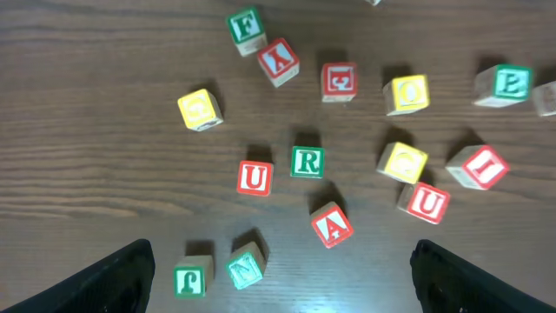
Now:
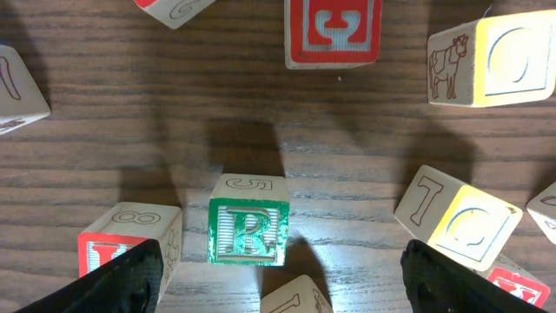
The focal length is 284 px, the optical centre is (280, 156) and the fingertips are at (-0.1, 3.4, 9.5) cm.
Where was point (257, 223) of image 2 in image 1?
[311, 158]
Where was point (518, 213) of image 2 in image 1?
[424, 155]
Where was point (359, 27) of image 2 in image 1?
[348, 82]
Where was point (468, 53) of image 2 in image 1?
[391, 90]
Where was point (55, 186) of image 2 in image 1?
[220, 153]
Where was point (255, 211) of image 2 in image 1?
[311, 152]
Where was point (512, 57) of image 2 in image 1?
[408, 92]
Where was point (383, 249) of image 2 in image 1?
[372, 188]
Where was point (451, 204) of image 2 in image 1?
[393, 151]
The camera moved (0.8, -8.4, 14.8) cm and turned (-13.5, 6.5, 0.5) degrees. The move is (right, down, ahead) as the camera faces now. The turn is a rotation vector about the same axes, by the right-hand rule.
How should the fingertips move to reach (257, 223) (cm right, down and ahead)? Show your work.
In image 1: (311, 158)
Lens distortion: small
Corrected for the turn = (311, 158) rotated by (13.5, -6.5, -0.5) degrees = (279, 90)
Parallax in y = 90 - 223 = -133 px
Pixels from centre = 90 - 156 = -66 px
Depth = (focal length * move down - pixels from centre * move ahead) / parallax = (284 * (-8.4) - (-66) * 14.8) / (-133) = (-2385.6 - (-976.8)) / (-133) = -1408.8 / (-133) = 10.6 cm
Right of the camera = (x - centre x) * depth / focal length = (257 - 280) * 10.6 / 284 = -0.9 cm
Down from the camera = (y - centre y) * depth / focal length = (223 - 156) * 10.6 / 284 = 2.5 cm
From the fingertips = (right, down, depth) - fingertips = (-0.9, 2.5, 10.6) - (-0.1, 3.4, 9.5) = (-0.8, -0.9, 1.1) cm
Is that point where the fingertips would close? maybe
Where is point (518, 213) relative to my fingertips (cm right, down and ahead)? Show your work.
In image 1: (424, 155)
Lens distortion: small
Corrected for the turn = (424, 155) rotated by (13.5, -6.5, -0.5) degrees = (389, 87)
Parallax in x = 389 - 518 = -129 px
Pixels from centre = 389 - 280 = 109 px
Depth = (focal length * move right - pixels from centre * move ahead) / parallax = (284 * 0.8 - 109 * 14.8) / (-129) = (227.2 - 1613.2) / (-129) = -1386 / (-129) = 10.7 cm
Right of the camera = (x - centre x) * depth / focal length = (518 - 280) * 10.7 / 284 = 9.0 cm
Down from the camera = (y - centre y) * depth / focal length = (213 - 156) * 10.7 / 284 = 2.1 cm
From the fingertips = (right, down, depth) - fingertips = (9.0, 2.1, 10.7) - (-0.1, 3.4, 9.5) = (9.1, -1.3, 1.2) cm
Is that point where the fingertips would close? no
